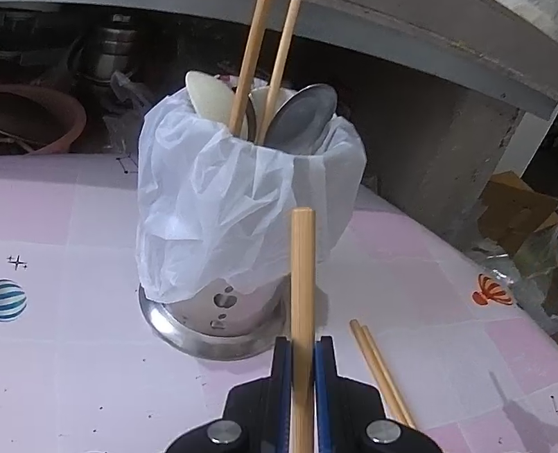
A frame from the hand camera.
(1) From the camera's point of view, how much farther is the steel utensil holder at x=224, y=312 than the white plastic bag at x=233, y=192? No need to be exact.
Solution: 7 centimetres
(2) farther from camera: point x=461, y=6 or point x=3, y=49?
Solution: point x=3, y=49
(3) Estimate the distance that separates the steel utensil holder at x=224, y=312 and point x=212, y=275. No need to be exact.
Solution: 6 centimetres
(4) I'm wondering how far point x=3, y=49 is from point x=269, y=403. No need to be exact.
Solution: 76 centimetres
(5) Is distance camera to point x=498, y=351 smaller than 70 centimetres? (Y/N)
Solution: Y
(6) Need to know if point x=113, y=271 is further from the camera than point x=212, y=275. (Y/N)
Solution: Y
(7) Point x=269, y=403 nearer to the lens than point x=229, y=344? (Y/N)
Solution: Y
